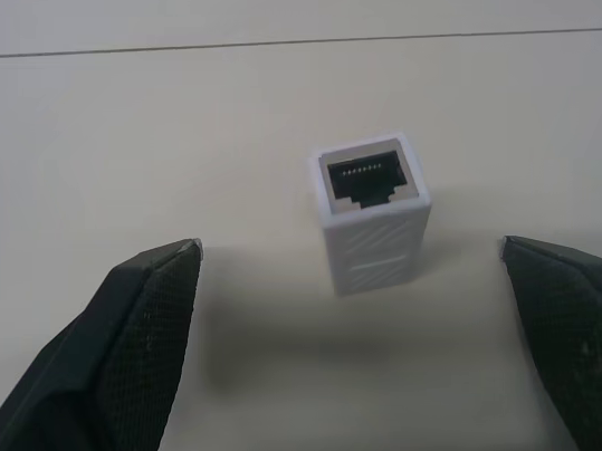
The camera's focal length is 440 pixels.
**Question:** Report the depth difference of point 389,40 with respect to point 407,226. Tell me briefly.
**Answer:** Estimated 2.5 inches.

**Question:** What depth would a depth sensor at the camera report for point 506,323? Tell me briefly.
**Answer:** 3.9 inches or so.

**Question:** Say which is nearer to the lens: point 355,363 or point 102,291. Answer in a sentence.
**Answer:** Point 102,291 is nearer.

